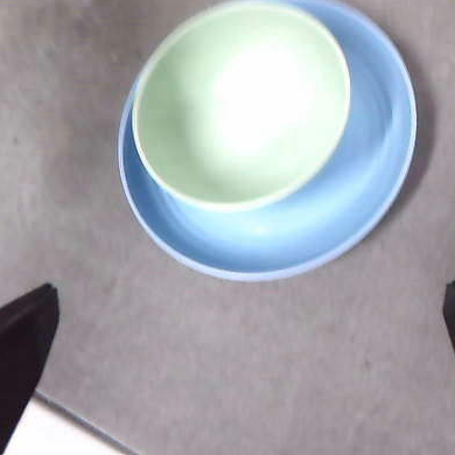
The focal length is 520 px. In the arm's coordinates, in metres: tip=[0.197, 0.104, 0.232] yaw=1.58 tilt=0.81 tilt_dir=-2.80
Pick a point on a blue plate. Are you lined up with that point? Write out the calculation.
Blue plate: pixel (286, 238)
Where the gripper would land, going straight down: (365, 351)
Gap right in the image ≈ -0.043 m
Gap up in the image ≈ 0.067 m
Image right, in the arm's axes = (cos(yaw), sin(yaw)) = (cos(1.58), sin(1.58)) = (-0.009, 1.000)
Image up, in the arm's axes = (-sin(yaw), cos(yaw)) = (-1.000, -0.009)
Move = gap right × image right + gap up × image up = -0.043 × (-0.009, 1.000) + 0.067 × (-1.000, -0.009) = (-0.067, -0.044) m
Target = tip + move = (0.197, 0.104) + (-0.067, -0.044) = (0.130, 0.060) m
Length of the move = √((-0.067)² + (-0.044)²) = 0.080 m
Lined up (within 0.02 m)? 0.080 ≥ 0.02, so no
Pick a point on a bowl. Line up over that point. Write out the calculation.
Bowl: pixel (243, 105)
Where the gripper would land, going straight down: (365, 351)
Gap right in the image ≈ -0.071 m
Gap up in the image ≈ 0.166 m
Image right, in the arm's axes = (cos(yaw), sin(yaw)) = (cos(1.58), sin(1.58)) = (-0.009, 1.000)
Image up, in the arm's axes = (-sin(yaw), cos(yaw)) = (-1.000, -0.009)
Move = gap right × image right + gap up × image up = -0.071 × (-0.009, 1.000) + 0.166 × (-1.000, -0.009) = (-0.165, -0.072) m
Target = tip + move = (0.197, 0.104) + (-0.165, -0.072) = (0.032, 0.032) m
Length of the move = √((-0.165)² + (-0.072)²) = 0.180 m
Lined up to begin with (within 0.02 m)? 0.180 ≥ 0.02, so no
